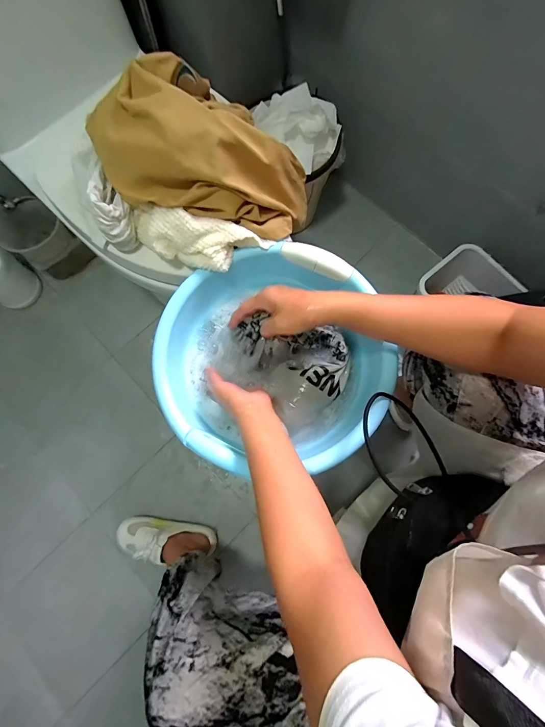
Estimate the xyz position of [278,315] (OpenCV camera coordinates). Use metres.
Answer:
(0.007, -0.059, 0.400)

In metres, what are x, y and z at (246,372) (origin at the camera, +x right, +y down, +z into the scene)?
(-0.042, 0.014, 0.525)

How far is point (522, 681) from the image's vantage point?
0.161 m

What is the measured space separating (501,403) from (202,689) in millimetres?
488

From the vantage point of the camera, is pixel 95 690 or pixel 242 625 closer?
pixel 242 625

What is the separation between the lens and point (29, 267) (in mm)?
986

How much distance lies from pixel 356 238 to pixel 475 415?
2.609ft

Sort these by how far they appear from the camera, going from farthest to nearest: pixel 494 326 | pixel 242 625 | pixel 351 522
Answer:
pixel 351 522 → pixel 242 625 → pixel 494 326

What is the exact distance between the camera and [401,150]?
1.004 meters

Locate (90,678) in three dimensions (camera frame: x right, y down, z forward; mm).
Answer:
(-453, 781, 808)

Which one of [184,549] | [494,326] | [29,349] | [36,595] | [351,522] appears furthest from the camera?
[29,349]

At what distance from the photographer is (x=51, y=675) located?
800mm

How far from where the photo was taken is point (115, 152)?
0.430 m

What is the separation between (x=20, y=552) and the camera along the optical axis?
83.9cm

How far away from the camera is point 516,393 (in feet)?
1.300

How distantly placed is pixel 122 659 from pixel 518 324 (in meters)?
1.124

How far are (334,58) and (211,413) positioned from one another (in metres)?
0.960

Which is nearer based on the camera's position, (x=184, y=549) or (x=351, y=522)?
(x=351, y=522)

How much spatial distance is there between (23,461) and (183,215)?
2.890 ft

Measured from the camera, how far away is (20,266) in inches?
36.52

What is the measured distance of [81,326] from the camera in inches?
38.49

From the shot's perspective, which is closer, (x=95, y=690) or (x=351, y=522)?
(x=351, y=522)

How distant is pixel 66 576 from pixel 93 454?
301 mm
